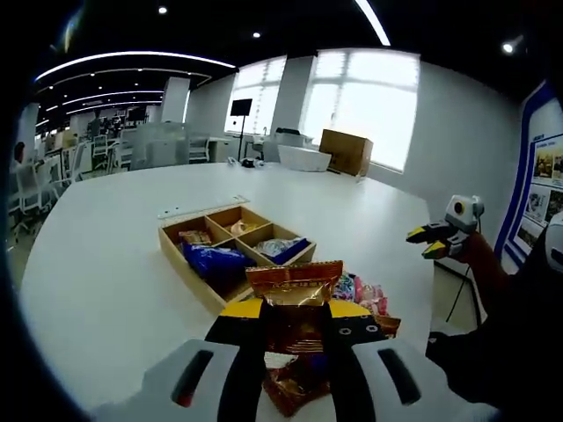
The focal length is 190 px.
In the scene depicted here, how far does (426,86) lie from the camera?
1.414 m

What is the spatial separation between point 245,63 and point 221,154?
2372mm

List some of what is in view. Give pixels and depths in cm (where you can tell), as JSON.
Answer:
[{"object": "brown foil snack packet", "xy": [294, 321], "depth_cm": 9.4}, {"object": "wooden divided tray", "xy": [230, 239], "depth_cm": 28.2}, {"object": "blue packet", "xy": [214, 259], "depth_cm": 20.0}, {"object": "white table", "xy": [106, 265]}]

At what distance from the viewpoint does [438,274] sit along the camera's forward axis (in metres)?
1.602

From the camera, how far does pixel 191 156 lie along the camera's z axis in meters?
2.668

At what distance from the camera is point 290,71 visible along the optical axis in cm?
257.3

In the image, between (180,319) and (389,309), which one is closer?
(180,319)

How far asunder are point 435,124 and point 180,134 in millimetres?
2559

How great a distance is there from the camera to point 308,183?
94.4 cm

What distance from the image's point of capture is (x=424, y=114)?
5.115 feet

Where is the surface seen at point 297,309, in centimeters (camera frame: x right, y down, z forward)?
(0.3, 5.4, 9.4)

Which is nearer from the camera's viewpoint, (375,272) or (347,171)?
(375,272)

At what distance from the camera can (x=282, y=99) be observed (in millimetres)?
2810

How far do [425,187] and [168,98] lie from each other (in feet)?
19.721

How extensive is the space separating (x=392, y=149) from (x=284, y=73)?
2.339 m

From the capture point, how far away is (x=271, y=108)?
3078 millimetres

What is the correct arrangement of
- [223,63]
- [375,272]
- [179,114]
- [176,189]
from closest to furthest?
[375,272] < [176,189] < [223,63] < [179,114]

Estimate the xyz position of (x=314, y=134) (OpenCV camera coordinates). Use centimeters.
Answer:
(35.0, -123.5, 267.3)
